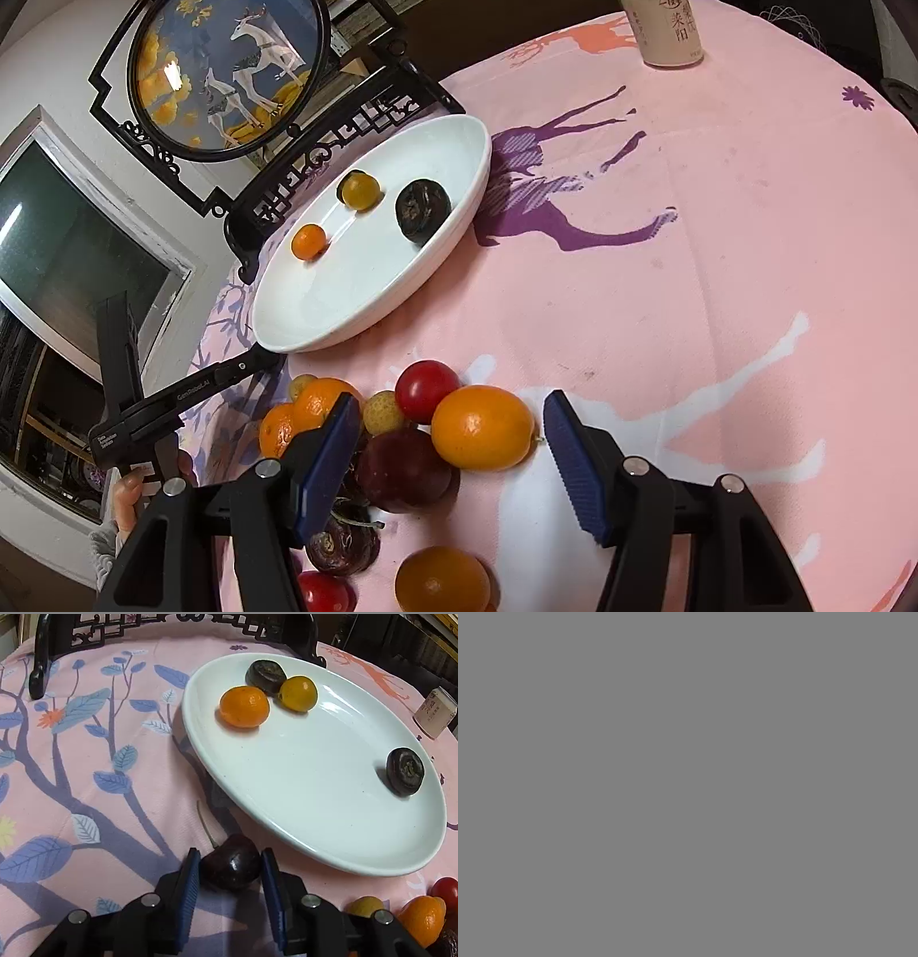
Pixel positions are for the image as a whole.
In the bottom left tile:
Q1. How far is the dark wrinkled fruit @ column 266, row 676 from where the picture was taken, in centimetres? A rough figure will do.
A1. 22 cm

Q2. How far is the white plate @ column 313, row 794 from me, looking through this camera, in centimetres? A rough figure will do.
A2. 17 cm

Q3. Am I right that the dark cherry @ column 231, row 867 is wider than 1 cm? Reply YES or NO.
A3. YES

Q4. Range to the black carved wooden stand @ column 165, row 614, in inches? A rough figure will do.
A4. 9 in

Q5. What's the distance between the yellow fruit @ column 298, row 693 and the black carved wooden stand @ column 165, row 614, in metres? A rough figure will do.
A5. 0.20 m

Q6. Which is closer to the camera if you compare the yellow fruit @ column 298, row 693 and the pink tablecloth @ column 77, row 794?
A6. The pink tablecloth

